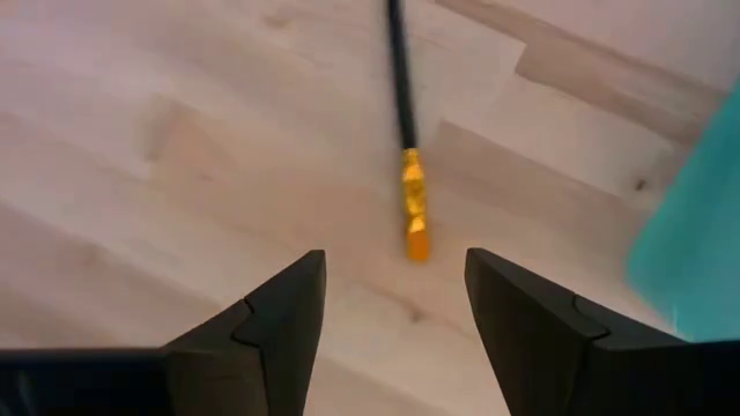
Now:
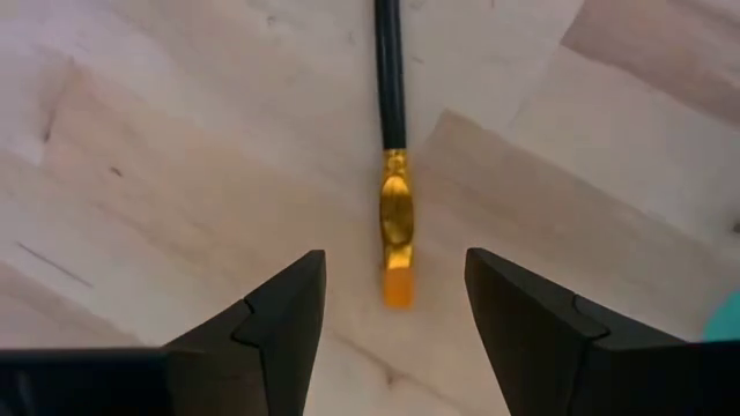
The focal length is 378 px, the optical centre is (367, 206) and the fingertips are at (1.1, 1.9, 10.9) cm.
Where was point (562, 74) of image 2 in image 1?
[513, 92]
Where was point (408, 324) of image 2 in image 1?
[428, 273]
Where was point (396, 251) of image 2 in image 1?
[415, 219]
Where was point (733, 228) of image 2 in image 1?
[637, 187]
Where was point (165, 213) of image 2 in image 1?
[244, 205]
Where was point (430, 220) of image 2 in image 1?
[436, 196]
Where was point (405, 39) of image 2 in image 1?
[413, 74]
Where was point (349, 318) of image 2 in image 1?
[380, 270]
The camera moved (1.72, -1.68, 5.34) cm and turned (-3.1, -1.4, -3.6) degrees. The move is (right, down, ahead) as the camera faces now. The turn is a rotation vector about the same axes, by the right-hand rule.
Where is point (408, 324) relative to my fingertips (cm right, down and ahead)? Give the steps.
Same point in image 1: (428, 273)
Lens distortion: small
With the camera's turn undone = (428, 273) rotated by (3.1, 1.4, 3.6) degrees = (433, 256)
Parallax in y = 256 - 324 = -68 px
Pixels from centre = 256 - 206 = 50 px
Depth = (focal length * move down - pixels from centre * move ahead) / parallax = (378 * (-1.68) - 50 * 5.34) / (-68) = (-635.04 - 267) / (-68) = -902.04 / (-68) = 13.3 cm
Right of the camera = (x - centre x) * depth / focal length = (408 - 367) * 13.3 / 378 = 1.4 cm
Down from the camera = (y - centre y) * depth / focal length = (324 - 206) * 13.3 / 378 = 4.2 cm
From the fingertips = (right, down, depth) - fingertips = (1.4, 4.2, 13.3) - (1.1, 1.9, 10.9) = (0.3, 2.3, 2.4) cm
Would the fingertips close on that exact spot? no
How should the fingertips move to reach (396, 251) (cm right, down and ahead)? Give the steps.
Same point in image 1: (415, 219)
Lens distortion: small
With the camera's turn undone = (415, 219) rotated by (3.1, 1.4, 3.6) degrees = (424, 202)
Parallax in y = 202 - 251 = -49 px
Pixels from centre = 202 - 206 = -4 px
Depth = (focal length * move down - pixels from centre * move ahead) / parallax = (378 * (-1.68) - (-4) * 5.34) / (-49) = (-635.04 - (-21.36)) / (-49) = -613.68 / (-49) = 12.5 cm
Right of the camera = (x - centre x) * depth / focal length = (396 - 367) * 12.5 / 378 = 1.0 cm
Down from the camera = (y - centre y) * depth / focal length = (251 - 206) * 12.5 / 378 = 1.5 cm
From the fingertips = (right, down, depth) - fingertips = (1.0, 1.5, 12.5) - (1.1, 1.9, 10.9) = (-0.1, -0.4, 1.6) cm
Would the fingertips close on that exact spot? no
